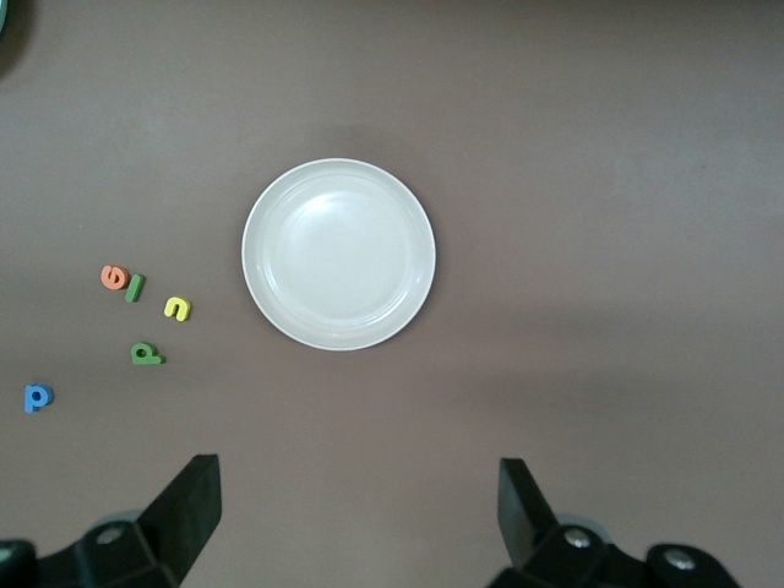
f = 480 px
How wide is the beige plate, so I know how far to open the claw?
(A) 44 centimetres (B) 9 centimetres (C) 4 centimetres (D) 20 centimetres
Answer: D
